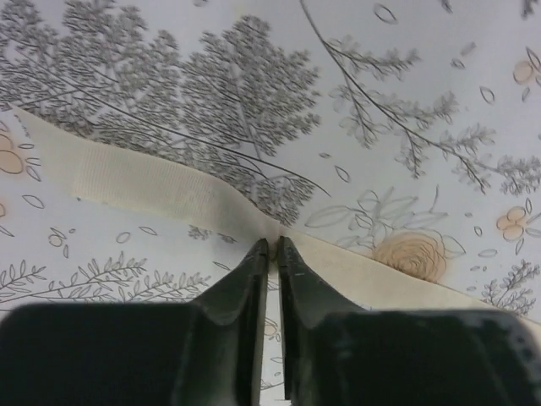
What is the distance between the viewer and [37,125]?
12.6 cm

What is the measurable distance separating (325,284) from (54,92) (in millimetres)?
118

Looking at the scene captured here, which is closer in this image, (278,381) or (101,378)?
(101,378)

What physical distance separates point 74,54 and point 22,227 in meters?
0.08

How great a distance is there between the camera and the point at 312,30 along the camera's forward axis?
11.5 centimetres

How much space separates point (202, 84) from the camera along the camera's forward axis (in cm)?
12.2

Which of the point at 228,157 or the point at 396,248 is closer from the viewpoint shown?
the point at 228,157

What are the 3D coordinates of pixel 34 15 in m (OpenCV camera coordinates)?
(-0.081, -0.064, 0.111)

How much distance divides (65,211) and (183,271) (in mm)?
57

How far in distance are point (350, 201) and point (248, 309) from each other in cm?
8.2

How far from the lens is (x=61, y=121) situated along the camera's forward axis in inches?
4.94

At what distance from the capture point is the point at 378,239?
0.500 feet

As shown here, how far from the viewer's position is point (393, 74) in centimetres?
12.2

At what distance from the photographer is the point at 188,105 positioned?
125mm

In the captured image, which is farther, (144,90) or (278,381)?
(144,90)

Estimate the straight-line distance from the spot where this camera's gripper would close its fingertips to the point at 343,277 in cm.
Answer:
4.0

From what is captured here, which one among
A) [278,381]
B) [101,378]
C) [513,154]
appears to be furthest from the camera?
[513,154]

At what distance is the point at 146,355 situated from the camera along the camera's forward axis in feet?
0.10

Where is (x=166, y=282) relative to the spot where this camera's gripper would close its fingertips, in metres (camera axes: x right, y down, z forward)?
(-0.050, 0.018, 0.009)

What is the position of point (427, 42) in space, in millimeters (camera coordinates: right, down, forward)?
(55, -58, 118)

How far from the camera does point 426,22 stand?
0.379ft

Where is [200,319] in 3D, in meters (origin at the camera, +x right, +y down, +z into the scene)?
(-0.007, 0.011, 0.033)

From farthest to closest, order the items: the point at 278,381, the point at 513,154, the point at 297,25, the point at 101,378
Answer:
the point at 513,154 → the point at 297,25 → the point at 278,381 → the point at 101,378

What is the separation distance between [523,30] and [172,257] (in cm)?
16.6

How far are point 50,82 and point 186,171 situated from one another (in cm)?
5.8

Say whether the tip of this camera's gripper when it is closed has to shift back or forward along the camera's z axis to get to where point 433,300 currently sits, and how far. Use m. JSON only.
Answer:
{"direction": "forward", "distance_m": 0.019}

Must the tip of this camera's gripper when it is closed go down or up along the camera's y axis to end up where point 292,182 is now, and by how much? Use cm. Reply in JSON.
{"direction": "up", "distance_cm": 2.9}
